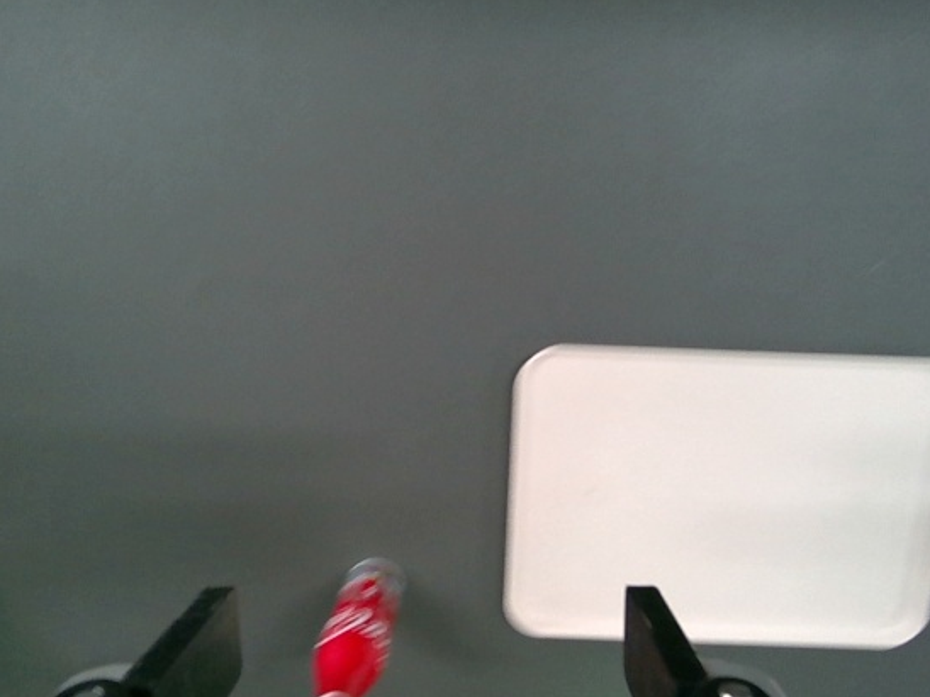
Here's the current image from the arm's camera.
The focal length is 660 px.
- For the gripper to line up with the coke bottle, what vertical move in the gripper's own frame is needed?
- 202 mm down
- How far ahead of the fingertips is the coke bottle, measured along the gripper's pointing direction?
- 316 mm
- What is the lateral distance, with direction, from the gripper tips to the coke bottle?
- 78 mm to the left
